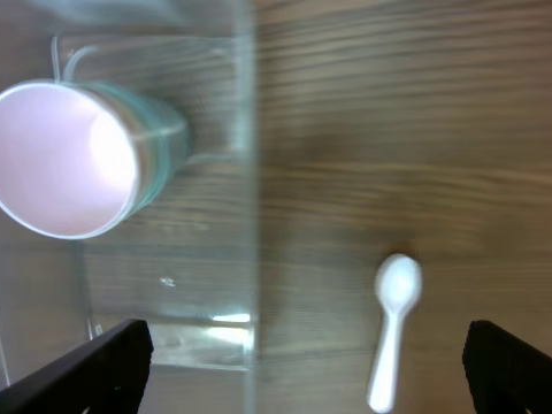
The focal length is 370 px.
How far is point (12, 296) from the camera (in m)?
0.343
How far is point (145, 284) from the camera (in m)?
0.332
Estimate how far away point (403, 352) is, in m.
0.334
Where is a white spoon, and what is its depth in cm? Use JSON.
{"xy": [398, 276], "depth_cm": 31.1}
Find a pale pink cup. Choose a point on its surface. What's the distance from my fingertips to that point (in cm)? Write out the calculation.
Where the fingertips would meet: pixel (300, 342), depth ≈ 9.5 cm
Pale pink cup: pixel (81, 144), depth ≈ 18.2 cm
Ahead = object depth - fingertip depth = 18.2 - 9.5 = 8.7 cm
Right of the fingertips ≈ -10.8 cm
Down from the fingertips ≈ -6.5 cm
Total distance = sqrt(ahead^2 + right^2 + down^2) = sqrt(8.7^2 + (-10.8)^2 + (-6.5)^2) = 15.3 cm
